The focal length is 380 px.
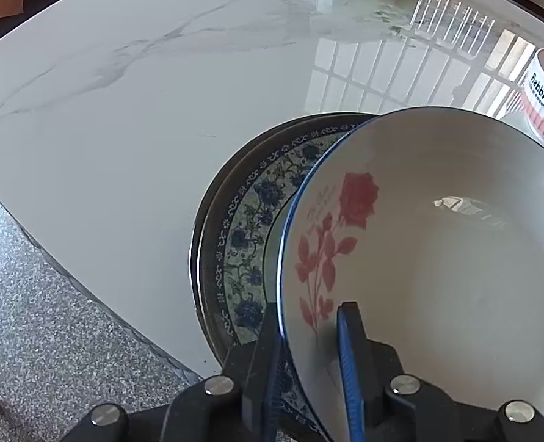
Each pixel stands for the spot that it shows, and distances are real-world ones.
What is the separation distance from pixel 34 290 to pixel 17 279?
7.4 cm

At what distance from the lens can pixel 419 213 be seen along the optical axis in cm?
15.4

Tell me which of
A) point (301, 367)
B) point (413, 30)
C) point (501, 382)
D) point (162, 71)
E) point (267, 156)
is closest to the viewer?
point (301, 367)

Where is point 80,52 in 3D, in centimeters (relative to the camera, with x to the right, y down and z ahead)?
(-17.8, -15.0, 28.5)

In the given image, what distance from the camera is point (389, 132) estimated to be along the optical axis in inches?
5.80

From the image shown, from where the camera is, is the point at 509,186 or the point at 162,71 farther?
the point at 162,71

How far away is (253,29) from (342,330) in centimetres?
29.5

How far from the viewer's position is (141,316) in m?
0.177

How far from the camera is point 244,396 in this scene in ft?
0.249

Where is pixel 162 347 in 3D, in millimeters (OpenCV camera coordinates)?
(-54, 61, 170)

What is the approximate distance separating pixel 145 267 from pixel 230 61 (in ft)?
0.594

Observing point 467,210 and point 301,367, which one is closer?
point 301,367

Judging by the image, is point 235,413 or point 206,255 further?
point 206,255

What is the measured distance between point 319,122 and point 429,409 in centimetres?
17.9

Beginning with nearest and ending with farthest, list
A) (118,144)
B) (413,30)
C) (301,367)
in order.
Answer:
(301,367) → (118,144) → (413,30)

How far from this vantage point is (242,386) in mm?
79

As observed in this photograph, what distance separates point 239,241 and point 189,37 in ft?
0.715

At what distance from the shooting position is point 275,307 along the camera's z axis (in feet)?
0.376

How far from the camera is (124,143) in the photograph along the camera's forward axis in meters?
0.233

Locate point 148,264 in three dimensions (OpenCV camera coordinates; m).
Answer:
(-0.066, 0.023, 0.192)

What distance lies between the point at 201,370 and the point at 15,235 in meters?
1.061

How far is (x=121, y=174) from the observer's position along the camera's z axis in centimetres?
22.0

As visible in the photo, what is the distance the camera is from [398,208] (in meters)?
0.153
